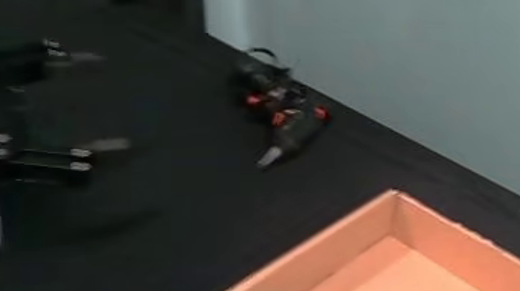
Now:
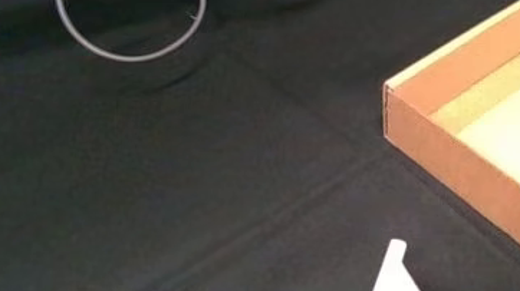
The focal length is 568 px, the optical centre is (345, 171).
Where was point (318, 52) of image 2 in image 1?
[119, 282]
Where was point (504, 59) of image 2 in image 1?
out of view
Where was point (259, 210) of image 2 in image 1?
out of view
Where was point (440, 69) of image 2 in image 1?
out of view
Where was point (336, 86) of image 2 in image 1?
out of view
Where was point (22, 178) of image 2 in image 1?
out of view
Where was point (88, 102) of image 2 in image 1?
out of view
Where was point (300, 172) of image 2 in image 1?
out of view
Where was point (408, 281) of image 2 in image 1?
out of view
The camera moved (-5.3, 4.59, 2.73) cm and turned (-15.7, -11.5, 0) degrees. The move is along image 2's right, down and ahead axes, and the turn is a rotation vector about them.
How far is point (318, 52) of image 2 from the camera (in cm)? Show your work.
Match in image 1: (119, 282)
Lens distortion: small
With the camera's turn undone = (119, 282) rotated by (15.7, 11.5, 0) degrees = (246, 123)
Shift in x = 246 - 318 = -72 px
Pixels from centre = 246 - 345 = -99 px
Depth = (focal length * move right - pixels from centre * move ahead) / shift = (568 * (-5.3) - (-99) * 2.73) / (-72) = (-3010.4 - (-270.27)) / (-72) = -2740.13 / (-72) = 38.1 cm
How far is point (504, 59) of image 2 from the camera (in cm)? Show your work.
Match in image 1: out of view, so can't triangulate
Depth by eye: about 35.5 cm
